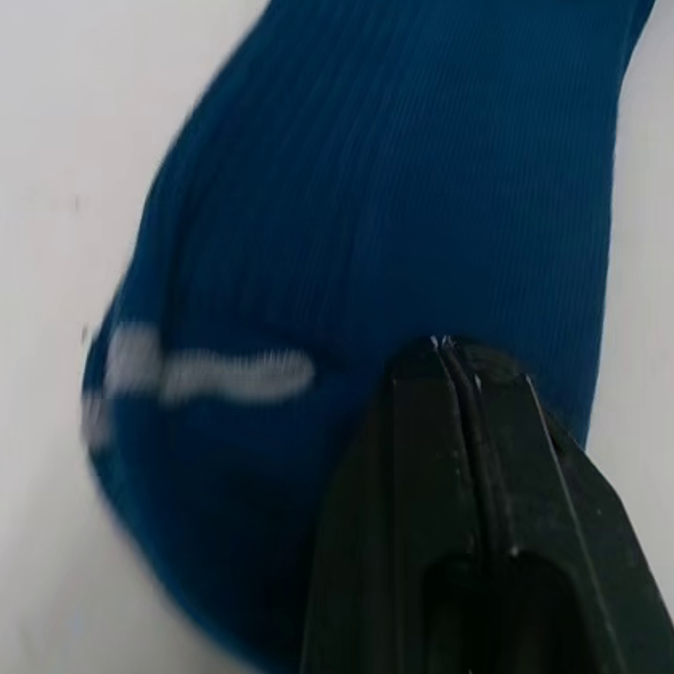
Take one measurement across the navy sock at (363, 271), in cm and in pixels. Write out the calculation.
Physical size ≈ 7.7 cm
Edge pixels: (140, 229), (601, 317)
Apparent size = √((601 − 140)² + (317 − 229)²) = 469 px
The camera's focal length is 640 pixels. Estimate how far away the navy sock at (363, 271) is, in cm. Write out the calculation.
Depth = focal length × physical size / apparent size = 640 × 7.7 / 469 = 10.5 cm
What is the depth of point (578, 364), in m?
0.101
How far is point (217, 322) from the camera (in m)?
0.094
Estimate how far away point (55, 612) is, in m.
0.086
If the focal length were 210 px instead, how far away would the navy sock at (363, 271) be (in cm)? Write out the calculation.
Depth = focal length × physical size / apparent size = 210 × 7.7 / 469 = 3.4 cm
